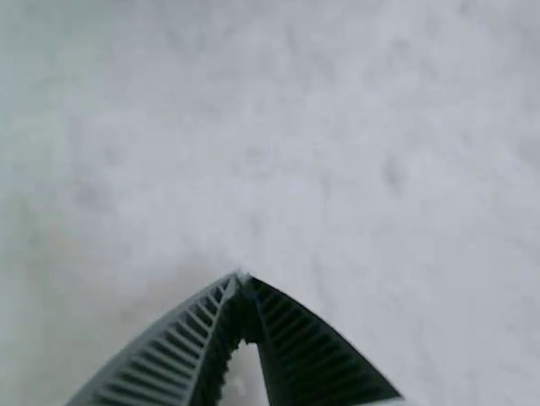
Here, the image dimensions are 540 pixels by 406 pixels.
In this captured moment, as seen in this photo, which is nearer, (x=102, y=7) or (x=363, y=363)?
(x=363, y=363)

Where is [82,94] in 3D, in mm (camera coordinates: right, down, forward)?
(-66, -38, 147)

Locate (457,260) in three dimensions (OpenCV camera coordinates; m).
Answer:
(0.055, 0.017, 0.128)

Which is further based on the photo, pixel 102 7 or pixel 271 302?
pixel 102 7

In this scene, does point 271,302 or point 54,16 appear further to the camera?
point 54,16

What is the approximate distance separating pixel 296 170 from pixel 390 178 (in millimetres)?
29

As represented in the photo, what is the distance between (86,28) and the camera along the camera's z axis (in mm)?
149

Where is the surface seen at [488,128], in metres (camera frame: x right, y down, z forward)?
(0.066, -0.023, 0.131)

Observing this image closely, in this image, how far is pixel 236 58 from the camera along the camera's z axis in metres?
0.141

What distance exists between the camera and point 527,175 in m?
0.129

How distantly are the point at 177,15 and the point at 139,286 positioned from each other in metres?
0.093

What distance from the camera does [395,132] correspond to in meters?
0.133

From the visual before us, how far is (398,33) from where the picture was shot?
5.36 inches

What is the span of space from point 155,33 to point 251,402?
0.126m

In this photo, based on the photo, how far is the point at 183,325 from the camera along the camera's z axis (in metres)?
0.102

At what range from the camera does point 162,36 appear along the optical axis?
0.476 ft

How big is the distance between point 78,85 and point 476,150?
0.134 m

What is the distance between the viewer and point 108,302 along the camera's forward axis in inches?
5.52

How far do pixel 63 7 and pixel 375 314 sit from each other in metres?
0.151

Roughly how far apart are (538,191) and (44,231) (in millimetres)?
159

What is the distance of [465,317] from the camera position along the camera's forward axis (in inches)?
5.00
